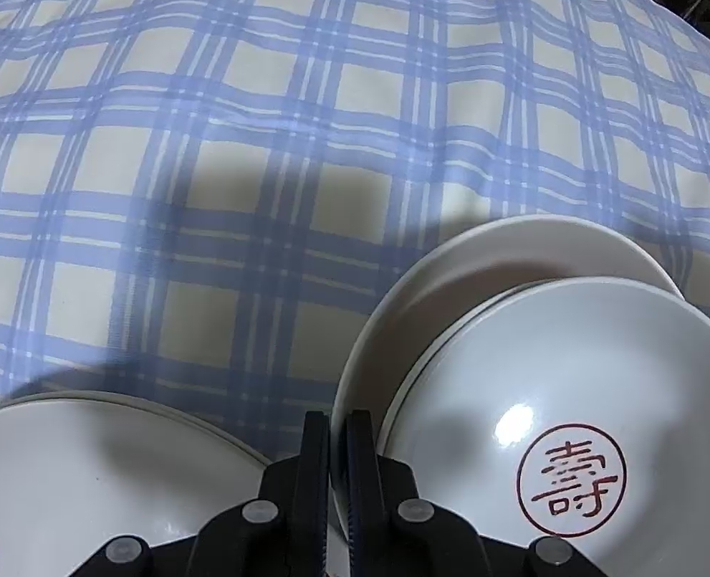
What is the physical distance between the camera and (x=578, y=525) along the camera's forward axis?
4.91 inches

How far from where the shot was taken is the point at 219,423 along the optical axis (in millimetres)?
145

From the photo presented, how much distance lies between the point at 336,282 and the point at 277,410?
0.164ft

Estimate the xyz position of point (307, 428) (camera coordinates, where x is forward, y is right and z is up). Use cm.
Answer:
(10.6, -1.2, -3.5)

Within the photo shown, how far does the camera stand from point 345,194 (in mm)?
167

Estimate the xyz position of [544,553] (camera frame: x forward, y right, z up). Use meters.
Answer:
(0.061, 0.033, -0.045)

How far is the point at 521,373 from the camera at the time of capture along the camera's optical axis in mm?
123

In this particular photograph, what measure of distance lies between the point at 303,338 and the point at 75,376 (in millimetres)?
89

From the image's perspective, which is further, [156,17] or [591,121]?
[591,121]

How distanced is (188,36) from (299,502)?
0.194 m

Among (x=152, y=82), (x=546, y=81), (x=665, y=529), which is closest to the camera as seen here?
(x=665, y=529)

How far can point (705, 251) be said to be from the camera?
18.7cm

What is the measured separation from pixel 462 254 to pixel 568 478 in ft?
0.279

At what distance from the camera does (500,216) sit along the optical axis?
0.571 feet

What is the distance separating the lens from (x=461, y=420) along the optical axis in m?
0.125

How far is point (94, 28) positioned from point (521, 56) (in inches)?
8.73

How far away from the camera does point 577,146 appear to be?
0.620ft

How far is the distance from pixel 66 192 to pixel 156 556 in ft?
0.484

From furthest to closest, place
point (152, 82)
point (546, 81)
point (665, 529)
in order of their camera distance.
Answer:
point (546, 81) → point (152, 82) → point (665, 529)

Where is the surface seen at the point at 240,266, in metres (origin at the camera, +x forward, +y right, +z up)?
(0.156, -0.041, 0.008)

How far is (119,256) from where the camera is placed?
149mm

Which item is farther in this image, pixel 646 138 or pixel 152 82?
pixel 646 138

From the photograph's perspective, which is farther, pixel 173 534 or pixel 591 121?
pixel 591 121
